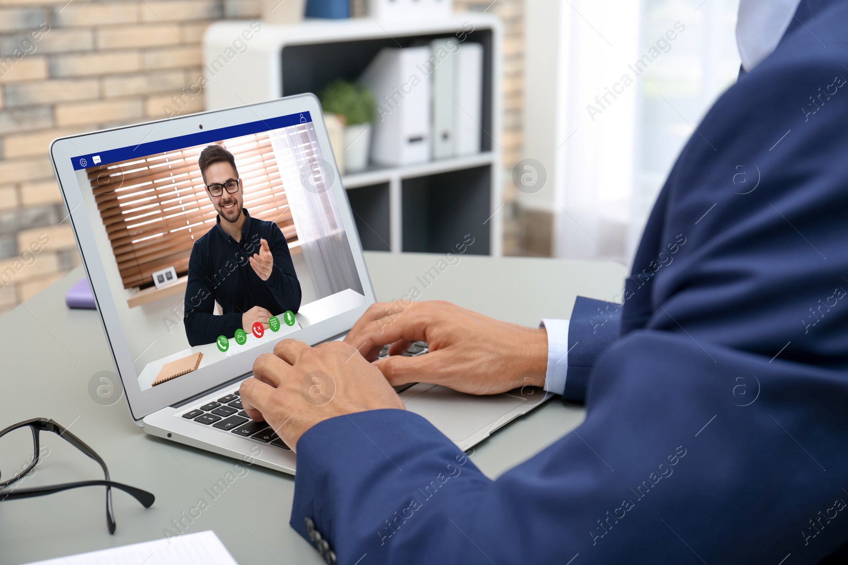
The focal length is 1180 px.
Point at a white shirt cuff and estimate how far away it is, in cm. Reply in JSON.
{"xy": [556, 355], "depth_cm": 113.2}
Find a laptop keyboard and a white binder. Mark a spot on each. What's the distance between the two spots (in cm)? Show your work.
Laptop keyboard: at (253, 429), depth ≈ 105.1 cm
White binder: at (443, 96), depth ≈ 257.9 cm
Gap in the image plane ≈ 57.3 cm
Depth gap = 257.9 − 105.1 = 152.8 cm
Straight-line distance = √(gap in the image plane² + depth gap²) = √(57.3² + 152.8²) = 163.2 cm
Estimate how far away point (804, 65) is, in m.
0.756
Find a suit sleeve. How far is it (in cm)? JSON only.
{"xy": [589, 341], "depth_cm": 114.9}
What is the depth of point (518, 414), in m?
1.086
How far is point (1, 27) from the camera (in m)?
2.135
